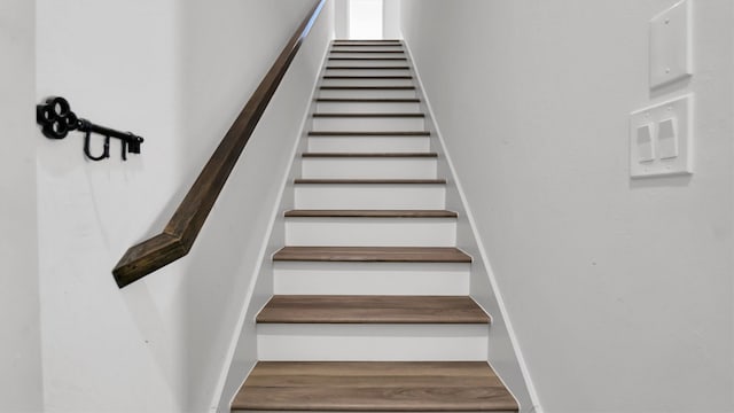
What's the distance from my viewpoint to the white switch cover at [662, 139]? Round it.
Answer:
73 cm
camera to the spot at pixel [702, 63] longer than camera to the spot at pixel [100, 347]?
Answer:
Nope
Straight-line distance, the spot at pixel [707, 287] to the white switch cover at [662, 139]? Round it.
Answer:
24 cm
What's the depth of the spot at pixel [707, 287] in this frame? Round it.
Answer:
67 cm
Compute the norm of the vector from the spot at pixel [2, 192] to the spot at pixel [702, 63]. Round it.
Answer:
105 cm
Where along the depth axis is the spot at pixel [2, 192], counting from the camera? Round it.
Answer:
67 cm
